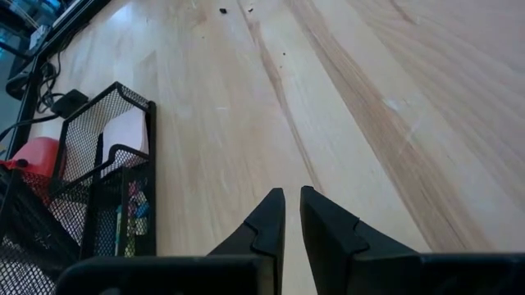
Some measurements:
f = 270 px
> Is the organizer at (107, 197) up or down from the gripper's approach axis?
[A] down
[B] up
A
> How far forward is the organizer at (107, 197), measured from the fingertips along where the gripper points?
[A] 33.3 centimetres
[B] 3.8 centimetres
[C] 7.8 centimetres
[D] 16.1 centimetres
D
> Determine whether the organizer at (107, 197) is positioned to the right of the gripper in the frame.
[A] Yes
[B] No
B
